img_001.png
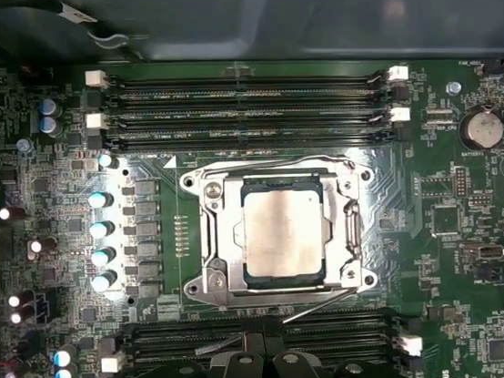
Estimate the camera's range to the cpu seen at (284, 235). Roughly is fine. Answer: 0.18 meters
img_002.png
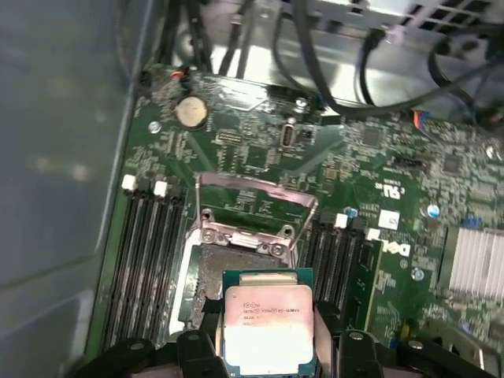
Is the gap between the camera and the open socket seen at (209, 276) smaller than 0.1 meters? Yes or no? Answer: No
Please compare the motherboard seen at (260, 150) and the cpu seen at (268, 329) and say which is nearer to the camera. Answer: The cpu
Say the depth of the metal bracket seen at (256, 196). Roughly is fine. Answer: 0.21 meters
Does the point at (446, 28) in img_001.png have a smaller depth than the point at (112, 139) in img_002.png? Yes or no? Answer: Yes
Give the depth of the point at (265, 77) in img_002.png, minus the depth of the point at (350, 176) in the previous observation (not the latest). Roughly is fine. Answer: 0.03 meters
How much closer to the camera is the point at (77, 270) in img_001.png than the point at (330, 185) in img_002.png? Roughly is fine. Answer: 0.03 meters
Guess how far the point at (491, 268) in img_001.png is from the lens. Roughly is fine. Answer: 0.20 meters
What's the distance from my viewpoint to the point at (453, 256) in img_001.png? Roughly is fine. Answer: 0.20 meters
